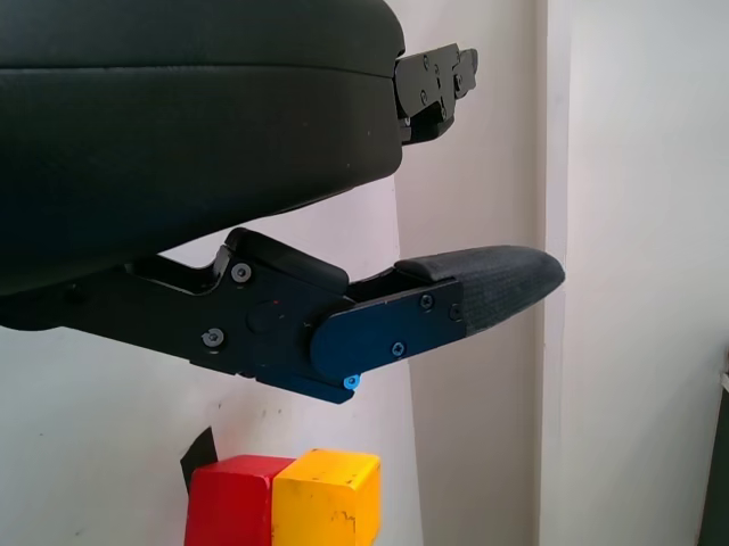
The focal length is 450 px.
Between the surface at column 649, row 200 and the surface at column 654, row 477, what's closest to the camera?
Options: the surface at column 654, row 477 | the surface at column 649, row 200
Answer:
the surface at column 649, row 200
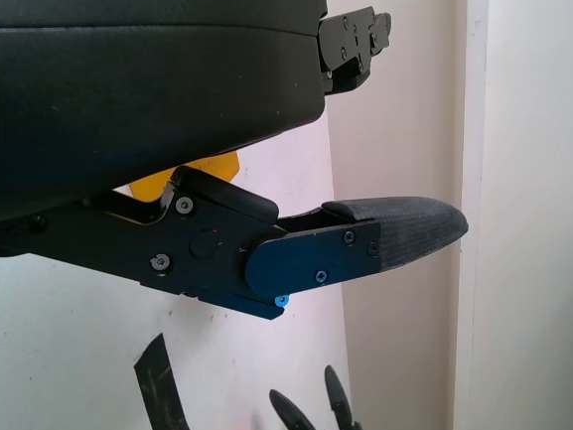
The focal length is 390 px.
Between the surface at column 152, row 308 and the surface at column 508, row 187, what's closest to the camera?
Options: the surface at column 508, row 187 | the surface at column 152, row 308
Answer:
the surface at column 152, row 308
